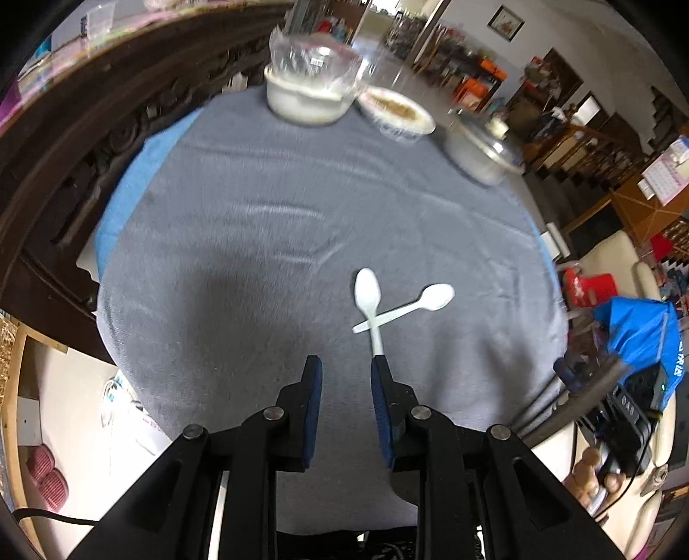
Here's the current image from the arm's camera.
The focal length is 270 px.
- depth to the spot at column 400, row 490: 218 millimeters.
- camera-nearest of the spot at column 272, row 272 and the spot at column 342, row 475: The spot at column 342, row 475.
- the spot at column 488, row 320 observed depth: 348 millimeters.
- the spot at column 502, row 268 camera depth: 411 millimeters.
